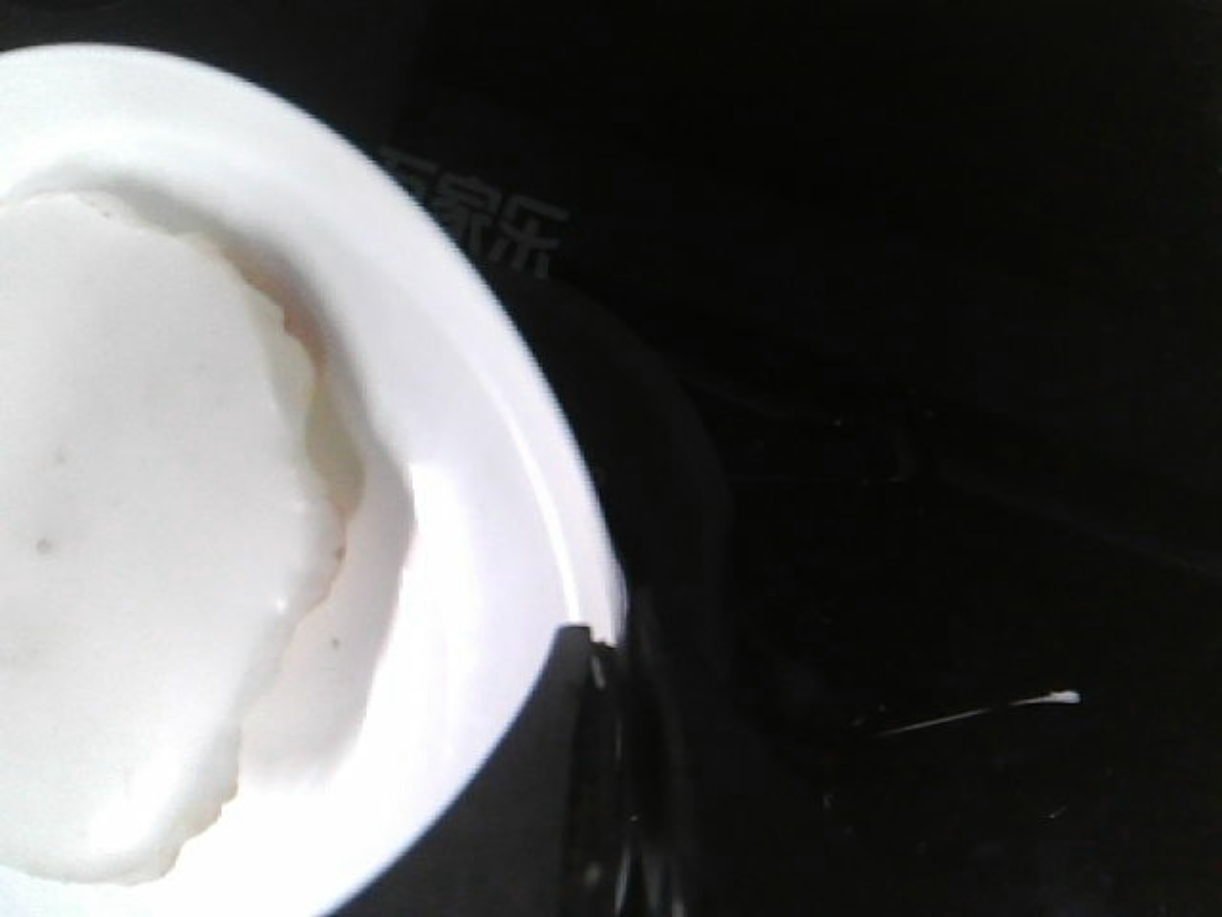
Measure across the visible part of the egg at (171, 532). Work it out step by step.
Physical size ≈ 9.3 cm
Edges: (171, 235), (171, 866)
Apparent size = 866 - 235 = 631 px
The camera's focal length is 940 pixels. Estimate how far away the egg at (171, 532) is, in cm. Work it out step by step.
Depth = focal length · physical size / apparent size = 940 · 9.3 / 631 = 13.9 cm
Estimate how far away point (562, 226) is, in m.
0.19
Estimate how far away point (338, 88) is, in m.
0.20
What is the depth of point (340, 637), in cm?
13.7
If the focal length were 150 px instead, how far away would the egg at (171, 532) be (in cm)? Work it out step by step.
Depth = focal length · physical size / apparent size = 150 · 9.3 / 631 = 2.2 cm
